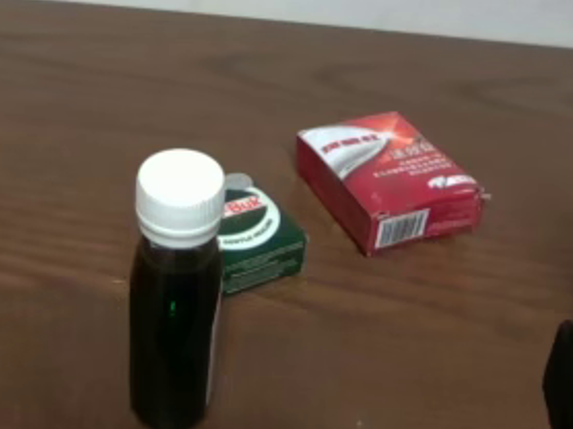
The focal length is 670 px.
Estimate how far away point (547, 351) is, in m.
0.309
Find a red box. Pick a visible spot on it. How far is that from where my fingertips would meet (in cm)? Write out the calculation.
Where the fingertips would meet: pixel (205, 357), depth ≈ 9.5 cm
Red box: pixel (402, 199), depth ≈ 34.8 cm
Forward = object depth - fingertip depth = 34.8 - 9.5 = 25.3 cm
Right of the fingertips ≈ 10.0 cm
Down from the fingertips ≈ 0.7 cm
Distance = √(forward² + right² + down²) = √(25.3² + 10.0² + 0.7²) = 27.2 cm
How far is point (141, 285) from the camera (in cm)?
22.5
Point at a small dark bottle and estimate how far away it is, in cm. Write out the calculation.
Position in the image: (178, 184)
Opposite edges: (130, 289), (219, 291)
Apparent span = √((219 - 130)² + (291 - 289)²) = 89 px
Real span ≈ 3.0 cm
Distance = focal length × real span / apparent span = 670 × 3.0 / 89 = 22.6 cm
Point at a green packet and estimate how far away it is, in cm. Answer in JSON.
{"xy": [260, 236], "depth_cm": 32.4}
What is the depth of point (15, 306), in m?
0.312
